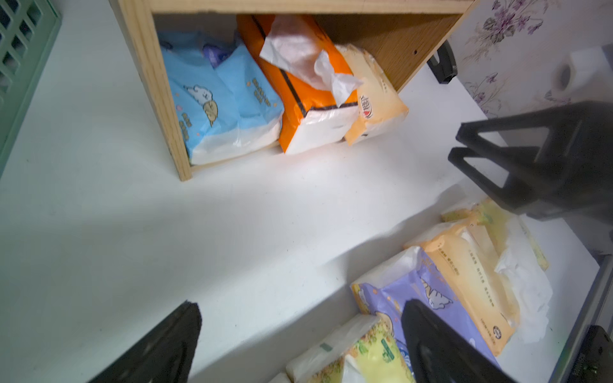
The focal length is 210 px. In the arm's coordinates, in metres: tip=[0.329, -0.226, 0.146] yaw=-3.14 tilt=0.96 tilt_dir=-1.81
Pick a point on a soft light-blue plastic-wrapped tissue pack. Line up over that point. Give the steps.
Soft light-blue plastic-wrapped tissue pack: at (225, 99)
Going straight down, the gripper lands at: (257, 305)
Gap right in the picture ≈ -0.056 m
Gap up in the picture ≈ 0.164 m
Picture right, in the arm's axes = (cos(yaw), sin(yaw)) = (cos(-3.14), sin(-3.14)) = (-1.000, -0.002)
Picture up, in the arm's axes = (-sin(yaw), cos(yaw)) = (0.002, -1.000)
Move = gap right * picture right + gap up * picture up = -0.056 * (-1.000, -0.002) + 0.164 * (0.002, -1.000) = (0.056, -0.164) m
Target = tip + move = (0.329, -0.226) + (0.056, -0.164) = (0.385, -0.390) m
Distance to move = sqrt(0.056^2 + (-0.164)^2) = 0.173 m
Lined up before moving (within 0.02 m)? 0.173 >= 0.02, so no
